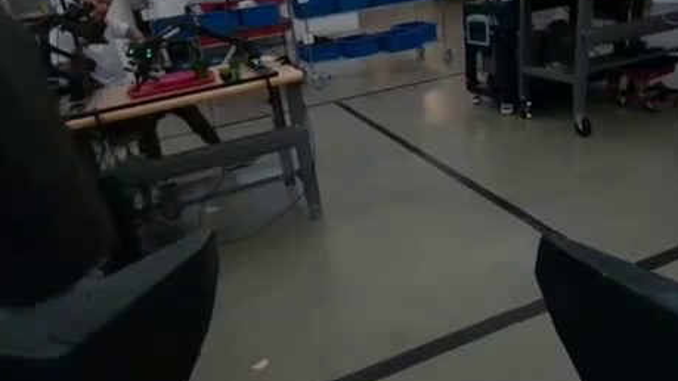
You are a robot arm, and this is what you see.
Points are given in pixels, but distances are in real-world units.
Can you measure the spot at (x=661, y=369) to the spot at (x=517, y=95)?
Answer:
4.06 m
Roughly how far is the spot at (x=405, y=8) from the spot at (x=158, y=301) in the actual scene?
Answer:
5.74 m
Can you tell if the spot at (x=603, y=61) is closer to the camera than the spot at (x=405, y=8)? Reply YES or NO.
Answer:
YES
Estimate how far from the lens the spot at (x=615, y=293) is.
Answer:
0.08 m
